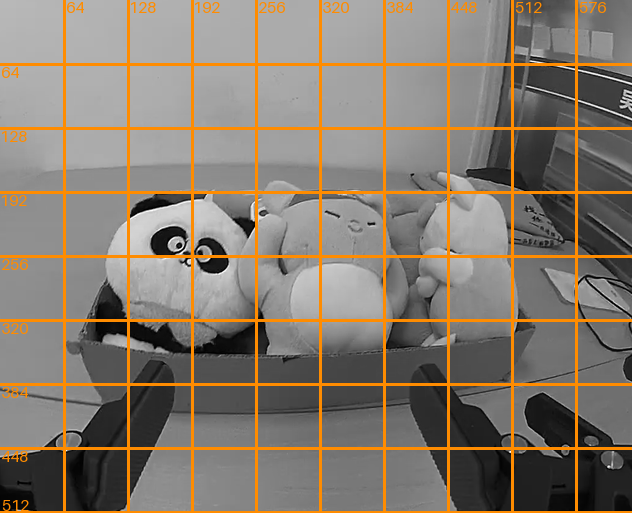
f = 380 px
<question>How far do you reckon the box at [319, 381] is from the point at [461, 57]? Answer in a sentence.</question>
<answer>A straight line from the box at [319, 381] to the point at [461, 57] would be 994 mm long.</answer>
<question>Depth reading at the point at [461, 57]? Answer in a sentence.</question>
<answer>Relative to the camera, the point at [461, 57] sits at a depth of 904 mm.</answer>
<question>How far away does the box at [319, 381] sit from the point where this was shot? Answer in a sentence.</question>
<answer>The image puts the box at [319, 381] at a depth of 301 mm.</answer>
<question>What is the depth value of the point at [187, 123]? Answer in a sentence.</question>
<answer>The z-distance from the camera to the point at [187, 123] is 892 mm.</answer>
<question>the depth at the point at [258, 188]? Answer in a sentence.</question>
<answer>Measured from the camera, the point at [258, 188] is 826 mm away.</answer>
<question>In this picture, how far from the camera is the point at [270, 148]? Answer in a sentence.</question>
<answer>The estimated depth of the point at [270, 148] from the camera is 967 mm.</answer>
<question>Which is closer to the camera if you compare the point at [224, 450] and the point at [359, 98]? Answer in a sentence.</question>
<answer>Of the point at [359, 98] and the point at [224, 450], the one nearer the lens is the point at [224, 450].</answer>
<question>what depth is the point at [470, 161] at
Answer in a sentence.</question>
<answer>The depth at the point at [470, 161] is 1072 mm.</answer>
